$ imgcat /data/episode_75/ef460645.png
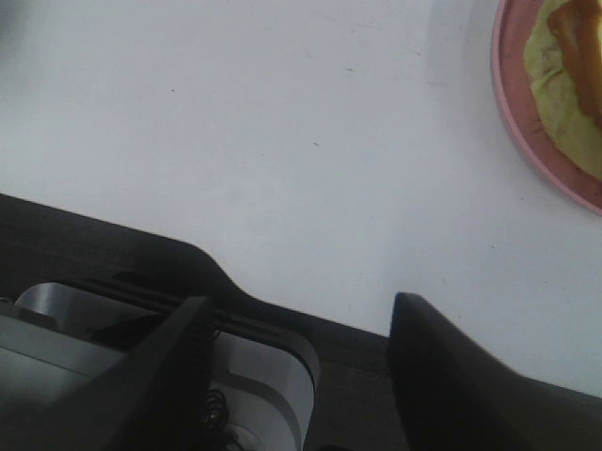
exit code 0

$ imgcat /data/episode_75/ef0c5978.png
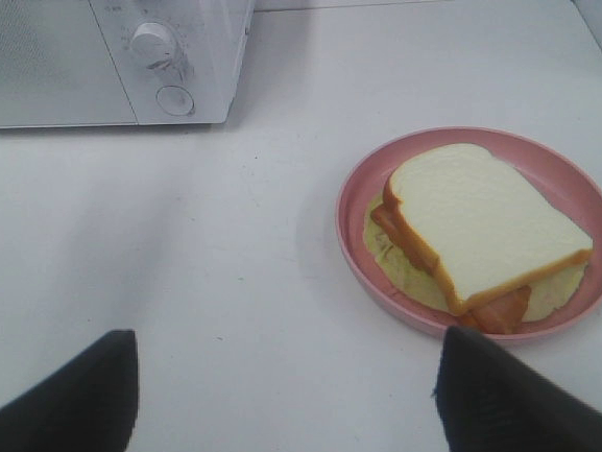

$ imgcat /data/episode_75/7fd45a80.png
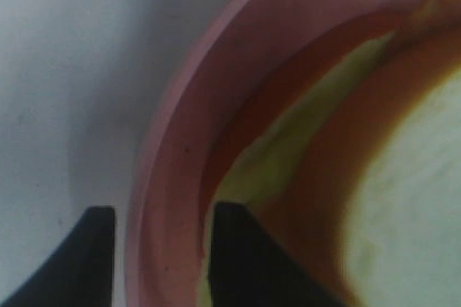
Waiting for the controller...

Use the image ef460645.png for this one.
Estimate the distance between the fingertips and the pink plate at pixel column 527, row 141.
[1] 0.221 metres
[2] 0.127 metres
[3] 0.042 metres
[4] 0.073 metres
[1] 0.221 metres

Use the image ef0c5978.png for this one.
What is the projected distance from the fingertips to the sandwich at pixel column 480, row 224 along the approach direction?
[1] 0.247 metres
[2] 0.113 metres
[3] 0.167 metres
[1] 0.247 metres

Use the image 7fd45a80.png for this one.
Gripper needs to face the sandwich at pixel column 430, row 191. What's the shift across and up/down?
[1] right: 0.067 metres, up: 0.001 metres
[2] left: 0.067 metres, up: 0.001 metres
[1] right: 0.067 metres, up: 0.001 metres

